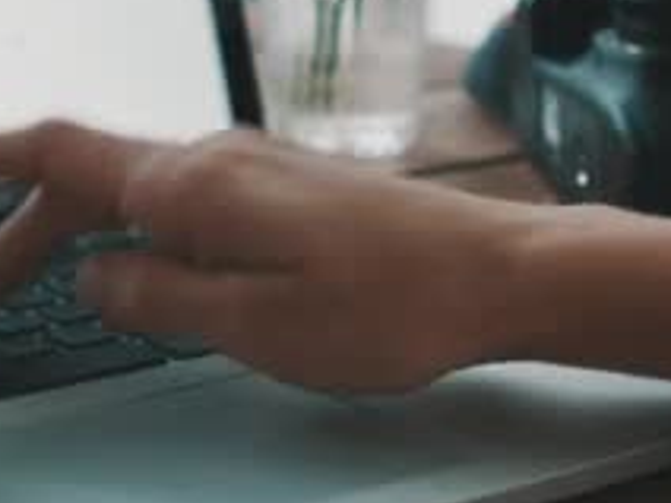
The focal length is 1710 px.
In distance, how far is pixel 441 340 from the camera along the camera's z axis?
0.55 meters

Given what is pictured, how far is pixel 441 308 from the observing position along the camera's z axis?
1.81 ft

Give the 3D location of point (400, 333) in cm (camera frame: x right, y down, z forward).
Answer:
(2, 3, 55)

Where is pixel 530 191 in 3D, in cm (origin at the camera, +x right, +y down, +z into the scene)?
(10, -3, 87)

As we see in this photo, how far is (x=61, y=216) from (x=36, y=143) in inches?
1.1

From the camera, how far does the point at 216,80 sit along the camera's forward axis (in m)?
0.79

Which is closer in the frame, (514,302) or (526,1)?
(514,302)

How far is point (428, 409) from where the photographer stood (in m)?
0.56

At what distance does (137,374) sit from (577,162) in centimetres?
30

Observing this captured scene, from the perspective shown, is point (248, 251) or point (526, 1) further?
point (526, 1)

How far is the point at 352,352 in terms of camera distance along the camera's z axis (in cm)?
54

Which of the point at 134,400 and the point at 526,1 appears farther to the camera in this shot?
the point at 526,1

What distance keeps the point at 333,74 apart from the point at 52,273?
304 mm

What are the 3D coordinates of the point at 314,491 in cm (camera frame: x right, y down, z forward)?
(-1, 7, 50)

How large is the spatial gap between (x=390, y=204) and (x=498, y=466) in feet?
0.32

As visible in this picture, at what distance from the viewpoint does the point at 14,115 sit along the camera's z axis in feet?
2.37

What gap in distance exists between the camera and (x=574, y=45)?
88cm

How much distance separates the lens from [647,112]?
0.75m

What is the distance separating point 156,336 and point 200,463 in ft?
0.30

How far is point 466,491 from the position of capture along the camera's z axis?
1.64 feet

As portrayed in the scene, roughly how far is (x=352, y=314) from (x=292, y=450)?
48 mm
